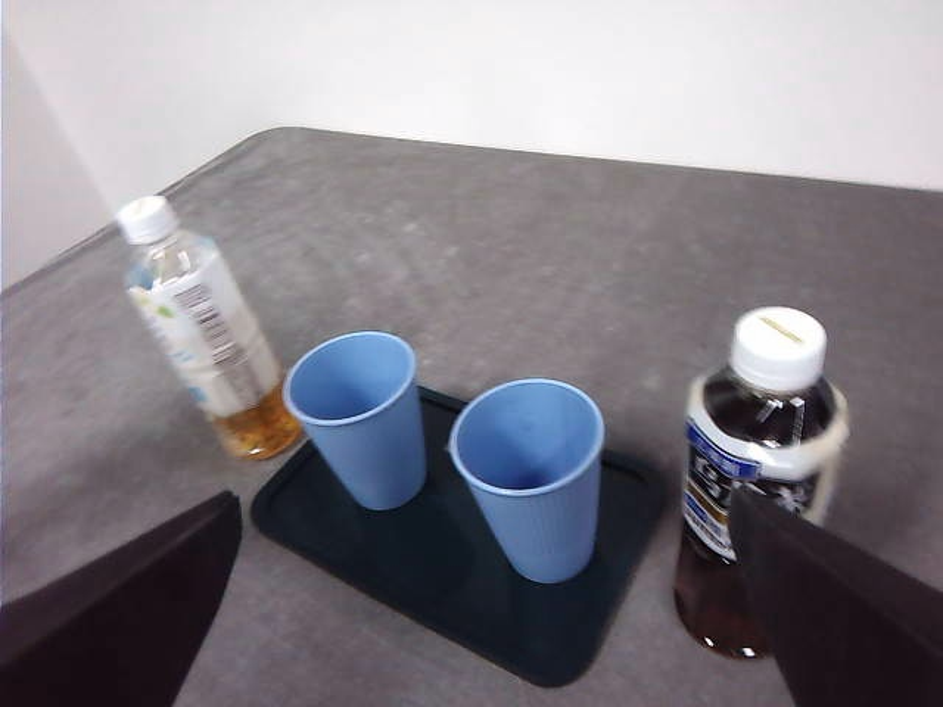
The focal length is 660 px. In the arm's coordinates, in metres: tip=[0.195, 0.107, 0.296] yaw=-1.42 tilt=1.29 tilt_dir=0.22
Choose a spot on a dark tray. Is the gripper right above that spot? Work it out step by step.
Dark tray: at (428, 558)
Spot straight below the gripper: below the picture
Gap right in the picture ≈ -0.091 m
Gap up in the picture ≈ 0.180 m
Picture right, in the arm's axes = (cos(yaw), sin(yaw)) = (cos(-1.42), sin(-1.42)) = (0.150, -0.989)
Picture up, in the arm's axes = (-sin(yaw), cos(yaw)) = (0.989, 0.150)
Move = gap right · picture right + gap up · picture up = -0.091 · (0.150, -0.989) + 0.180 · (0.989, 0.150) = (0.164, 0.117) m
New position = tip + move = (0.195, 0.107) + (0.164, 0.117) = (0.359, 0.224) m
Distance to move = √(0.164² + 0.117²) = 0.201 m
Lined up (within 0.02 m)? 0.201 ≥ 0.02, so no
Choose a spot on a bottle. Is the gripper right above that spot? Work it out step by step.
Bottle: at (184, 293)
Spot straight below the gripper: below the picture
Gap right in the picture ≈ -0.209 m
Gap up in the picture ≈ 0.269 m
Picture right, in the arm's axes = (cos(yaw), sin(yaw)) = (cos(-1.42), sin(-1.42)) = (0.150, -0.989)
Picture up, in the arm's axes = (-sin(yaw), cos(yaw)) = (0.989, 0.150)
Move = gap right · picture right + gap up · picture up = -0.209 · (0.150, -0.989) + 0.269 · (0.989, 0.150) = (0.235, 0.247) m
New position = tip + move = (0.195, 0.107) + (0.235, 0.247) = (0.430, 0.354) m
Distance to move = √(0.235² + 0.247²) = 0.341 m
Lined up (within 0.02 m)? 0.341 ≥ 0.02, so no
